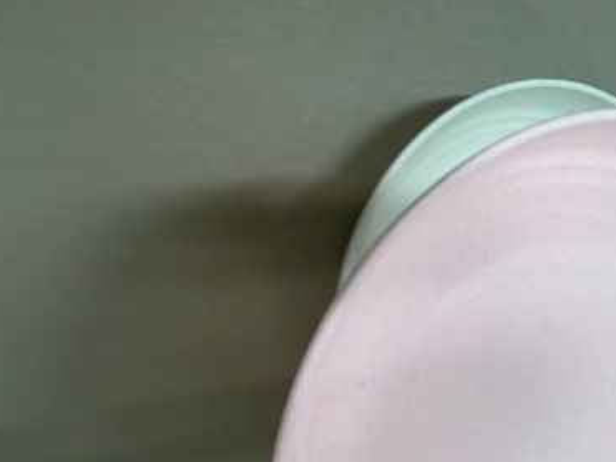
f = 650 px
- Please report the distance between the lens and the spot at pixel x=238, y=334. Use a full sentence.
- The spot at pixel x=238, y=334 appears at a camera distance of 25.6 centimeters.
- Quick one: the spot at pixel x=449, y=45 nearer the lens than the pink plate at pixel x=575, y=389?
- No.
- Going by depth from the camera, is the spot at pixel x=542, y=334 the nearer one relative to the spot at pixel x=243, y=153?
- Yes.
- Check whether the spot at pixel x=316, y=378 lies at a greater depth than the spot at pixel x=314, y=72.
- No.
- is the spot at pixel x=32, y=165 closer than 10 centimeters to the camera
- No.
